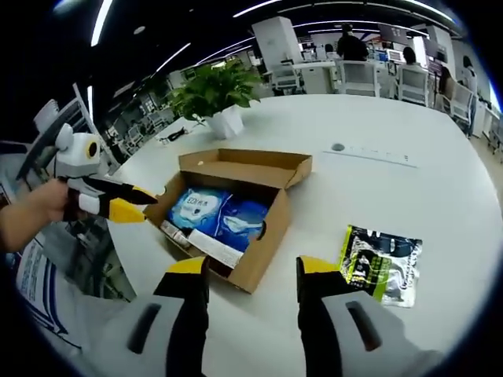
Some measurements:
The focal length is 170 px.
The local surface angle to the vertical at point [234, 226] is 86°.
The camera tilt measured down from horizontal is 41°.
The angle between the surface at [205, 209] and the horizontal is 3°.
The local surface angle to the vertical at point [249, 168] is 67°.
